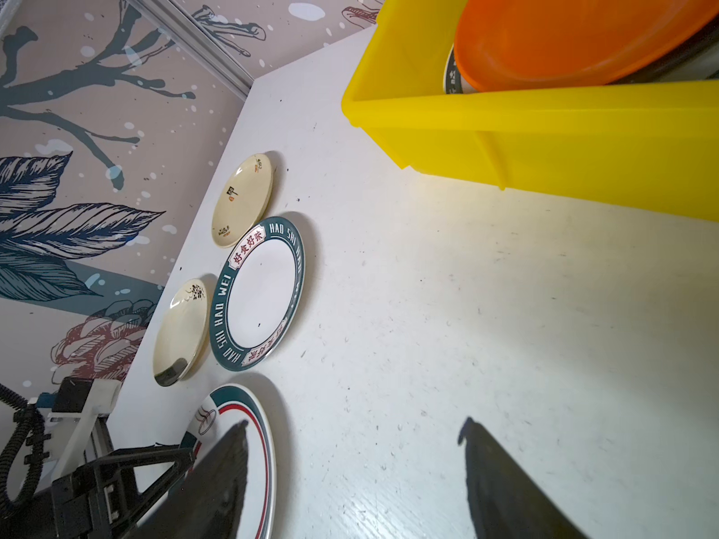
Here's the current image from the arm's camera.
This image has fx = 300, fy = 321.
Identify whether the yellow bin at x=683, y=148 is left or right of the gripper in the image. Answer: right
In the wrist cam view, is the yellow bin up or down from where the gripper points, and by how much, in m? Just the number. Count up as positive. Answer: +0.073
Along the approach axis, how far is the orange plate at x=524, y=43 ahead of the jaws, in m? Just the number. Answer: 0.176
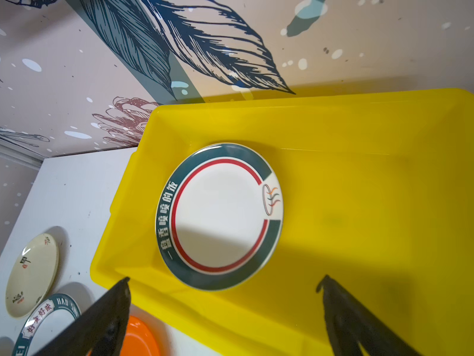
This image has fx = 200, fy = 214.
Identify whether the white green-rimmed round plate at x=219, y=219 is left or right of the gripper in the image. Answer: left
Along the approach axis, how far is the white green-rimmed round plate at x=219, y=219 ahead of the jaws, in m? Just the number. Answer: 0.169
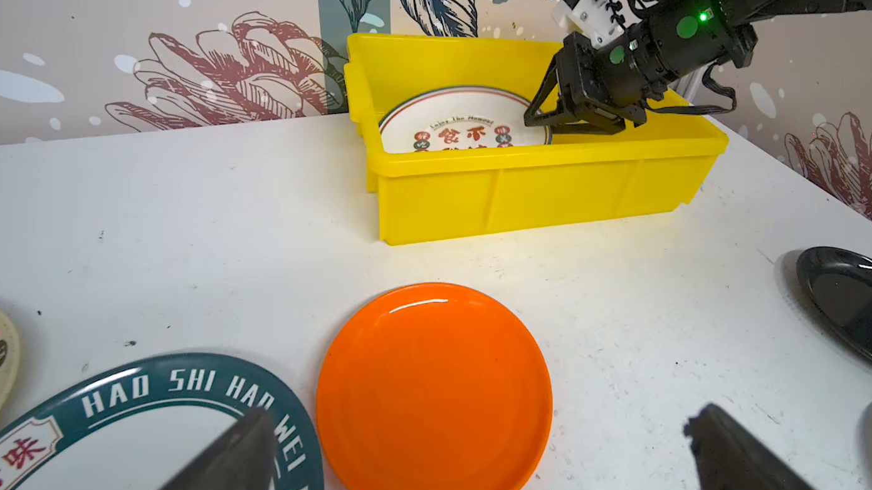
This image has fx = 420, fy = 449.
Identify whether the yellow bin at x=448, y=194 is left or right of the gripper in the image. Answer: left
Along the approach axis, how far is the yellow bin ahead of the jaws, in m? Just the number. Answer: 0.258
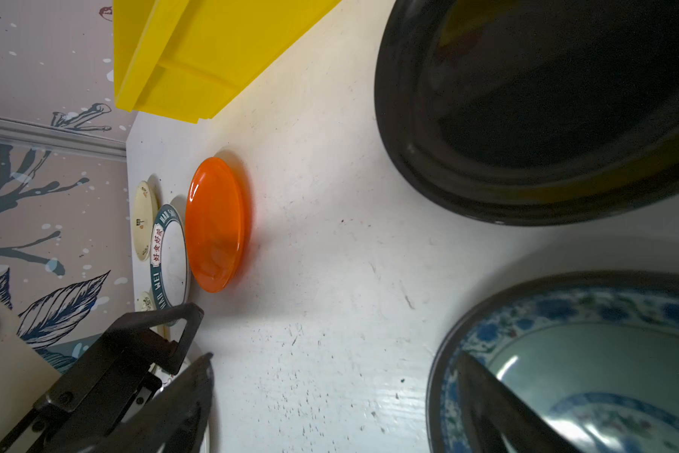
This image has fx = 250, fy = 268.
Identify whether the black plate at x=537, y=104 is left or right of the gripper in the image. Answer: right
Along the approach axis, how far is the black plate at x=537, y=104 ahead of the jaws, in m? Just the number. Answer: 0.066
